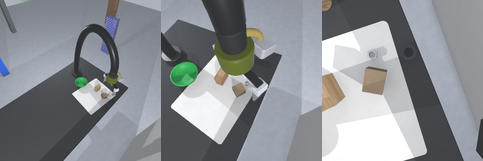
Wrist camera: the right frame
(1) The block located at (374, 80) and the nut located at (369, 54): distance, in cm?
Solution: About 5.0 centimetres
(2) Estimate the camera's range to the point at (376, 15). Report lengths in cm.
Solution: About 22.4 centimetres
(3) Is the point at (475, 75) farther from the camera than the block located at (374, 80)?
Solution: Yes
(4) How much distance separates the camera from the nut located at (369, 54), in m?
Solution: About 0.227 metres
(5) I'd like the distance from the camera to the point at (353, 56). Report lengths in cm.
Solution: About 23.4 centimetres
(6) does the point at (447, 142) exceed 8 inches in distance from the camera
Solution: Yes
